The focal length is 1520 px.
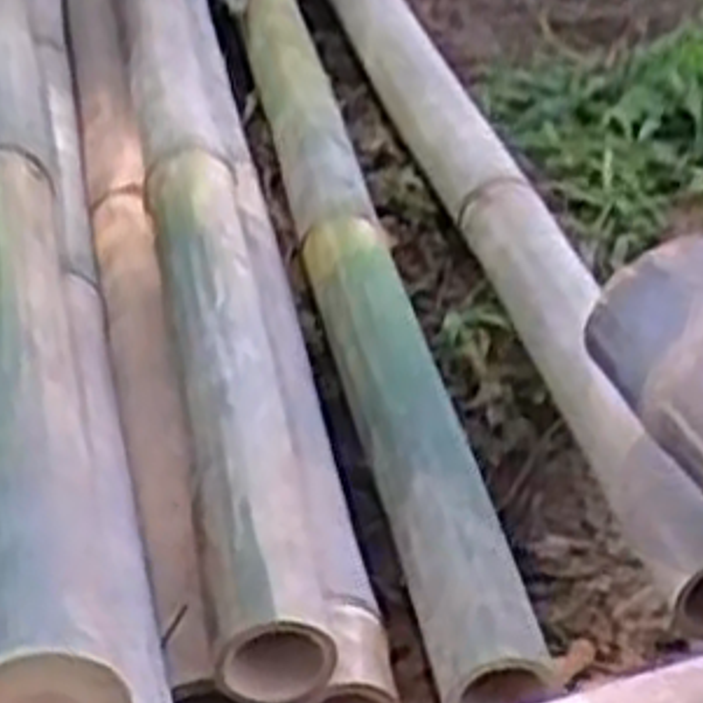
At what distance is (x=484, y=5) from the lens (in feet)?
5.278

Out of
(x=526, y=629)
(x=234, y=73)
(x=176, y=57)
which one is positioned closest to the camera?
(x=526, y=629)

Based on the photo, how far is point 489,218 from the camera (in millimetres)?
1205

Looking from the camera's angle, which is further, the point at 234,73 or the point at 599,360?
the point at 234,73

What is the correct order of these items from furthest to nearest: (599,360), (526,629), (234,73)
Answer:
(234,73) > (599,360) > (526,629)

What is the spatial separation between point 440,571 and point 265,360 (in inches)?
7.29

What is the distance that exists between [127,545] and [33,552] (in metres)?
0.165

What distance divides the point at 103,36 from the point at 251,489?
0.761 m

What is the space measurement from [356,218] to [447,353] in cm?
12.4

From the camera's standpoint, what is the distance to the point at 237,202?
118.8 centimetres

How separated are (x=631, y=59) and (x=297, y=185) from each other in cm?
38.6

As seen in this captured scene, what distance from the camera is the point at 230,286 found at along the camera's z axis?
1009mm

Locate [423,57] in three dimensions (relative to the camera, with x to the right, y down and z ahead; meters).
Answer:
(0.065, -0.272, 1.471)

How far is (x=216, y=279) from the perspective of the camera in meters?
1.014

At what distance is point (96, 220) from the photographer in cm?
122.2

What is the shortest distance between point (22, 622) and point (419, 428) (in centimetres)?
34.8

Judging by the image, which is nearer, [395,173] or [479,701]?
[479,701]

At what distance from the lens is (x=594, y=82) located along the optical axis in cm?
146.6

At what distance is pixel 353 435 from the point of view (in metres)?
1.024

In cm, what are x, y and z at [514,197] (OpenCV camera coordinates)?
(12.3, -11.6, 119.6)

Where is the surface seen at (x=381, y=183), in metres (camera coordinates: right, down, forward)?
(0.025, -0.146, 1.369)

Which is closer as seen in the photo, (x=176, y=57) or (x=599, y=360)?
(x=599, y=360)

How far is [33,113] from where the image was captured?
1.181 meters
